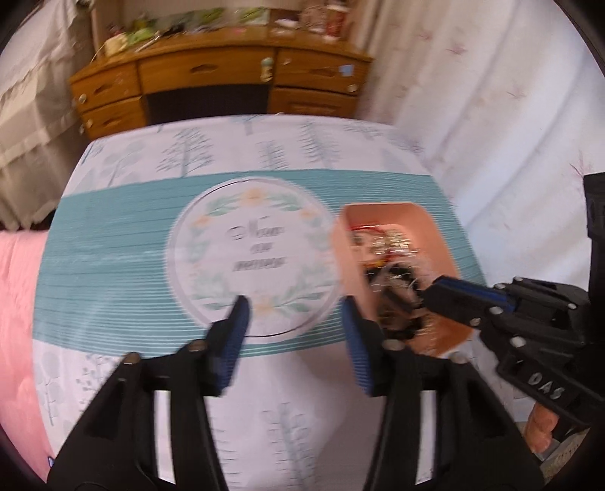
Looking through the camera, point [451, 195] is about 495 millimetres away.
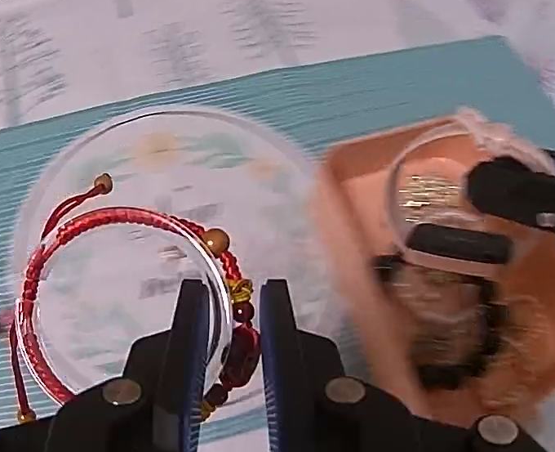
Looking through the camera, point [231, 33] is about 372 millimetres away.
